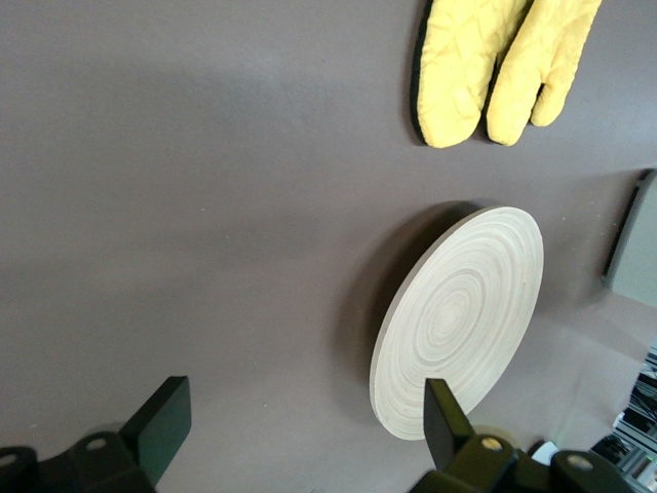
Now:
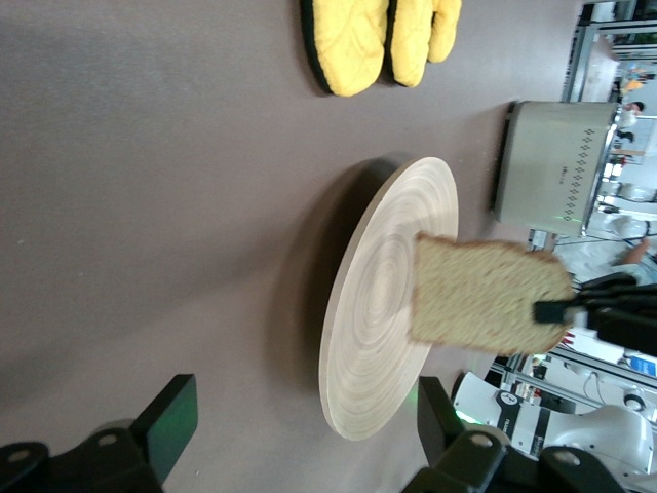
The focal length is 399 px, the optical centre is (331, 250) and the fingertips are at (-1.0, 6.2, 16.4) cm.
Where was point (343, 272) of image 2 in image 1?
[407, 282]
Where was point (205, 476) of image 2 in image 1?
[270, 411]
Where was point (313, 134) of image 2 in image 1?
[406, 173]
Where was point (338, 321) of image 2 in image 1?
[397, 324]
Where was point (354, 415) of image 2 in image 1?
[401, 416]
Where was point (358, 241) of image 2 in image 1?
[426, 261]
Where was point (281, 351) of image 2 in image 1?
[347, 337]
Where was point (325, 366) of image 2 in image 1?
[377, 357]
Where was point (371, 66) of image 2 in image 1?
[464, 126]
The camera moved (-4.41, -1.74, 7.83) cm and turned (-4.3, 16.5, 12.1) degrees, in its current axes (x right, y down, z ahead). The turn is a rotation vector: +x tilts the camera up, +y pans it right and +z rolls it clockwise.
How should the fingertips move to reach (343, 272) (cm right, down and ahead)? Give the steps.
Same point in image 1: (407, 282)
Lens distortion: small
Corrected for the turn = (407, 282) rotated by (4.3, -16.5, -12.1) degrees = (294, 247)
Parallax in x = 294 - 343 = -49 px
Pixels from centre = 294 - 331 = -37 px
Depth = (focal length × move right - pixels from centre × move ahead) / parallax = (399 × (-4.41) - (-37) × 7.83) / (-49) = (-1759.59 - (-289.71)) / (-49) = -1469.88 / (-49) = 30.0 cm
Right of the camera = (x - centre x) × depth / focal length = (343 - 331) × 30.0 / 399 = 0.9 cm
Down from the camera = (y - centre y) × depth / focal length = (272 - 250) × 30.0 / 399 = 1.7 cm
Offset = (right, down, depth) - fingertips = (0.9, 1.7, 30.0) - (-1.0, 6.2, 16.4) = (1.9, -4.5, 13.6) cm
Between the fingers? no
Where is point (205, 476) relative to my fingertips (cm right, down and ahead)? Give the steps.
Same point in image 1: (270, 411)
Lens distortion: small
Corrected for the turn = (270, 411) rotated by (4.3, -16.5, -12.1) degrees = (183, 410)
Parallax in y = 410 - 476 = -66 px
Pixels from centre = 410 - 250 = 160 px
Depth = (focal length × move down - pixels from centre × move ahead) / parallax = (399 × (-1.74) - 160 × 7.83) / (-66) = (-694.26 - 1252.8) / (-66) = -1947.06 / (-66) = 29.5 cm
Right of the camera ≈ -9.4 cm
Down from the camera ≈ 16.9 cm
Offset = (right, down, depth) - fingertips = (-9.4, 16.9, 29.5) - (-1.0, 6.2, 16.4) = (-8.4, 10.7, 13.1) cm
Between the fingers? no
